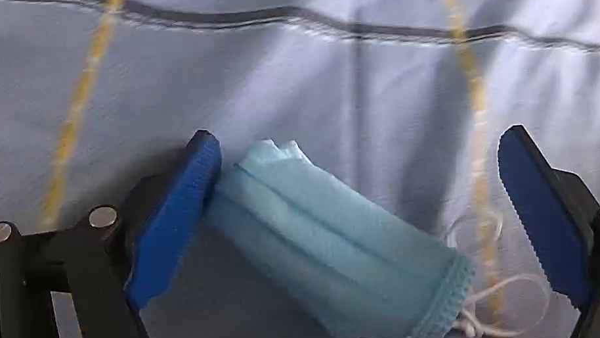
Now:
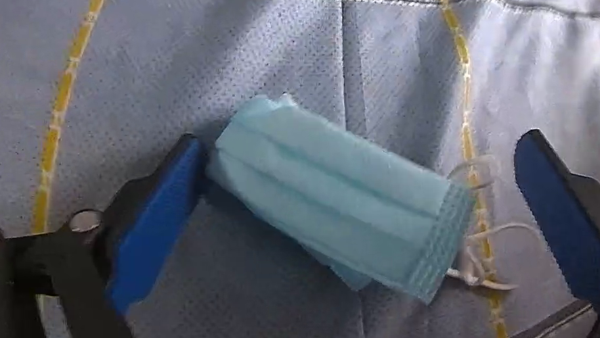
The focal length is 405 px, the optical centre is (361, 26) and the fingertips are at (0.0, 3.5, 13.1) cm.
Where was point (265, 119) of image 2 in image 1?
[270, 169]
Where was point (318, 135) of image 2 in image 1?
[322, 188]
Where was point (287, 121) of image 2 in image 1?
[291, 173]
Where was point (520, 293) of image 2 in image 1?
out of view
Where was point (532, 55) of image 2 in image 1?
[551, 95]
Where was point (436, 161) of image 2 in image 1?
[445, 214]
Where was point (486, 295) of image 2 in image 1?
out of view
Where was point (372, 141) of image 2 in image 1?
[378, 195]
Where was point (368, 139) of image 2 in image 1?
[374, 192]
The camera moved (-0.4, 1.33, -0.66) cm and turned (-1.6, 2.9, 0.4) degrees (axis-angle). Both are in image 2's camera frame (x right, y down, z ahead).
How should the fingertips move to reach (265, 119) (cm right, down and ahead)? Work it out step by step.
Same point in image 1: (270, 169)
Lens distortion: too large to triangulate
Depth by eye ≈ 11.3 cm
Right of the camera ≈ -2.8 cm
Down from the camera ≈ 2.7 cm
From the fingertips = (right, down, depth) - fingertips = (-2.8, 2.7, 11.3) - (0.0, 3.5, 13.1) = (-2.8, -0.8, -1.8) cm
If I closed now, would that point be between the fingertips? maybe
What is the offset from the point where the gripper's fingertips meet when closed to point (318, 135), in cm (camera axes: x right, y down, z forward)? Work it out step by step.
Same point in image 1: (322, 188)
Lens distortion: too large to triangulate
Depth by eye ≈ 11.1 cm
Right of the camera = (x - centre x) × depth / focal length = (318 - 361) × 11.1 / 405 = -1.2 cm
Down from the camera = (y - centre y) × depth / focal length = (135 - 26) × 11.1 / 405 = 3.0 cm
From the fingertips = (right, down, depth) - fingertips = (-1.2, 3.0, 11.1) - (0.0, 3.5, 13.1) = (-1.2, -0.5, -2.0) cm
If I closed now, would that point be between the fingertips? yes
